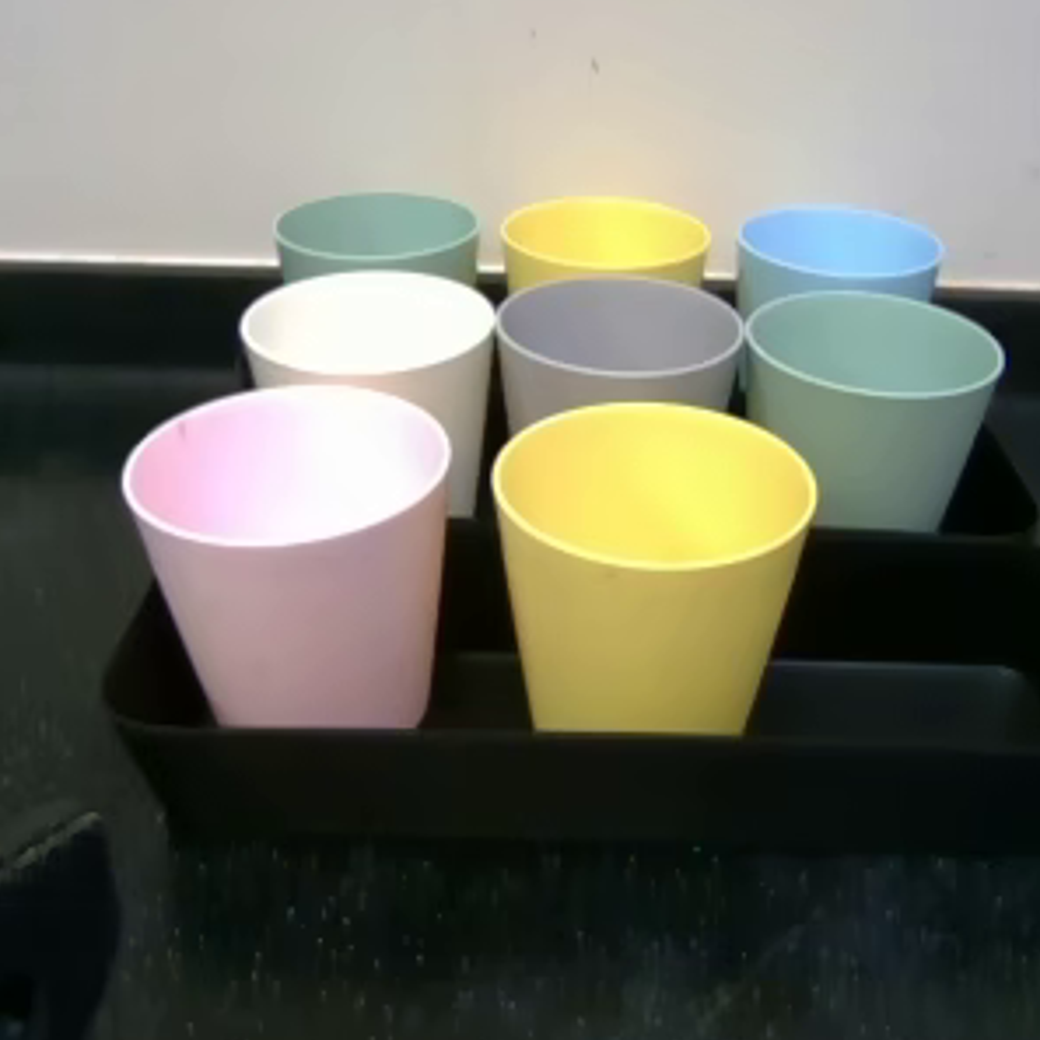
**If the image were rotated by four quarter turns, would the pink cup sit on the left or right?**
left

**A puck slides from the pink cup horizontally toward the left border of the image. Will it go over the image's central vertical line?**
no

